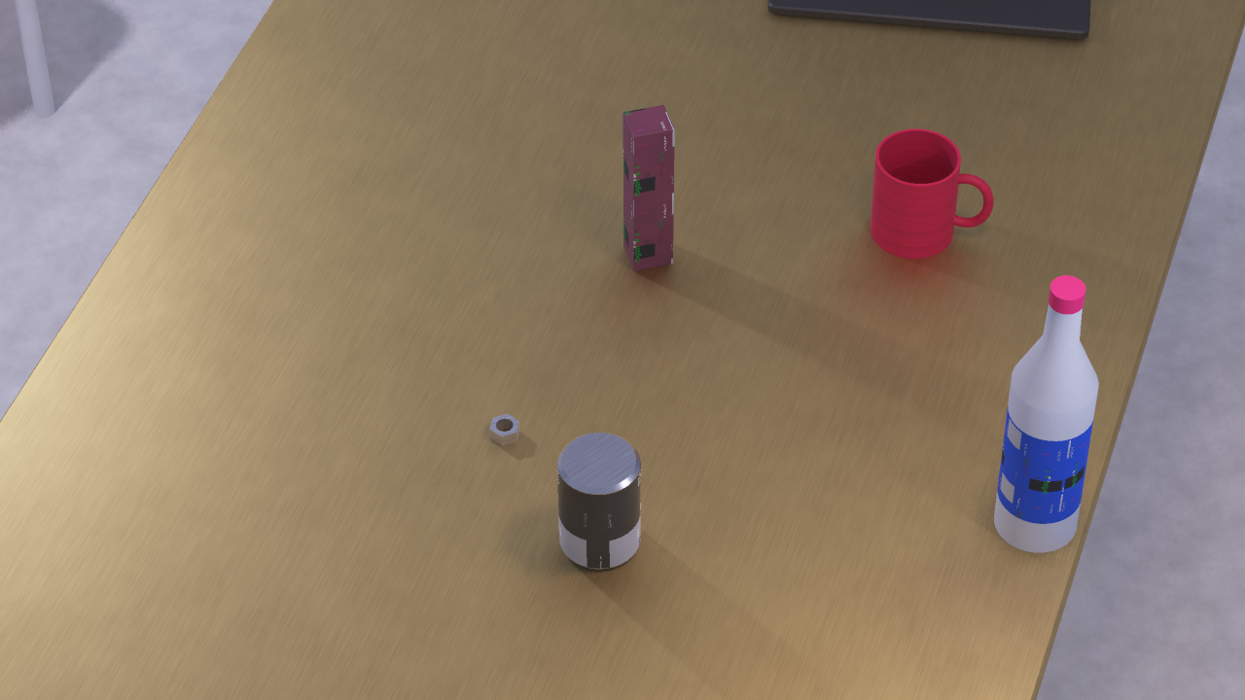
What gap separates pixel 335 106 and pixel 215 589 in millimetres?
660

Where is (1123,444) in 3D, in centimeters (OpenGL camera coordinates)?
(62.5, -11.8, -390.4)

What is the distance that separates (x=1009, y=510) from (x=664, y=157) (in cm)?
48.5

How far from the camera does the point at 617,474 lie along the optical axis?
2764 millimetres

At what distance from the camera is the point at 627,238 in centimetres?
309.6

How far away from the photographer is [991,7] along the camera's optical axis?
11.041 ft

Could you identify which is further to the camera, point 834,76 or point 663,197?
point 834,76

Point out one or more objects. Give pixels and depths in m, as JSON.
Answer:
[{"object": "nut", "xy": [504, 424], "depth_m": 2.949}, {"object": "box", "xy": [648, 187], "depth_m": 3.024}]

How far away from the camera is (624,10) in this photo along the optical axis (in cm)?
338.2

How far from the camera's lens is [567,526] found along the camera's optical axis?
9.203 feet

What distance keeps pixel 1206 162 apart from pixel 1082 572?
30.23 inches

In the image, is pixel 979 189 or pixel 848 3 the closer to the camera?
pixel 979 189

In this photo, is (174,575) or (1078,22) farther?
(1078,22)

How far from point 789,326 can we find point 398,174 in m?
0.449

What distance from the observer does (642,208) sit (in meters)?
3.042

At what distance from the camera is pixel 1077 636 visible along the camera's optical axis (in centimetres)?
369.0

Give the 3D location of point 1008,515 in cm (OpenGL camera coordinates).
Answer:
(34.9, -15.0, -283.0)

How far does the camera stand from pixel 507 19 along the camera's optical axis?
3372mm
